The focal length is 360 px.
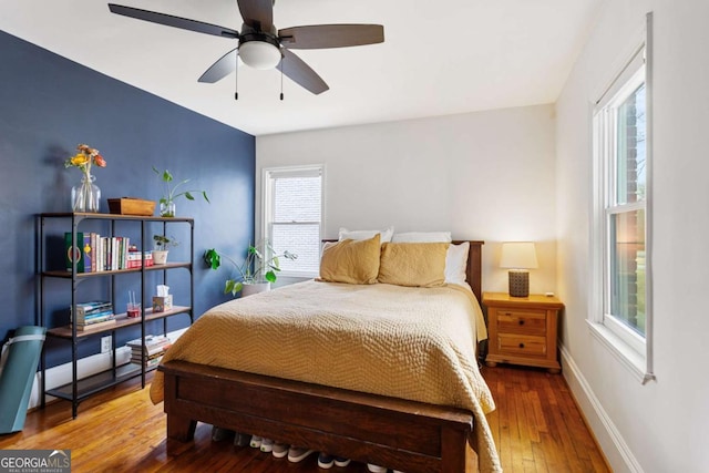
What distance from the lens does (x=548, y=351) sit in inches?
118

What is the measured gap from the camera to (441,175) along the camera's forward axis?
3.79 meters

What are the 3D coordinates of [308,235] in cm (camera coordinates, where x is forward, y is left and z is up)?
(444, 57, 1)

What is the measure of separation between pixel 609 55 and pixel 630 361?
1.55m

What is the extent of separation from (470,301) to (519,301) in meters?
0.54

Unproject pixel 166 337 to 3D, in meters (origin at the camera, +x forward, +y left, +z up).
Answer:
(3.26, 1.71, -0.92)

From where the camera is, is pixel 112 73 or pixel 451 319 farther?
pixel 112 73

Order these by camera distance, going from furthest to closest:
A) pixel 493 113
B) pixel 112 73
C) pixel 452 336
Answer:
pixel 493 113
pixel 112 73
pixel 452 336

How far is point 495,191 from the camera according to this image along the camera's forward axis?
11.8 feet

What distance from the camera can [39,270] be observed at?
97.1 inches

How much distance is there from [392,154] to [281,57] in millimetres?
2234

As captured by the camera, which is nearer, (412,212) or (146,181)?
(146,181)

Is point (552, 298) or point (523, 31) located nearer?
point (523, 31)

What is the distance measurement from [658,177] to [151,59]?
122 inches

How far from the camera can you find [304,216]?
4.46 meters

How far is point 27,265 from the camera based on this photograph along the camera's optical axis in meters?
2.41

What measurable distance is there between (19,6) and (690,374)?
11.5 ft

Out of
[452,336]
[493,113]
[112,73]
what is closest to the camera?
[452,336]

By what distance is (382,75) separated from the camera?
9.34 feet

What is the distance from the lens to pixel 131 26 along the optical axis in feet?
7.12

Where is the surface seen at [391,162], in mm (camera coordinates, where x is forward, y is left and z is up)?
(3988, -414, 829)

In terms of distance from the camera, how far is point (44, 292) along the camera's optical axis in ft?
8.24

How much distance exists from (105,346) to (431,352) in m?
2.72
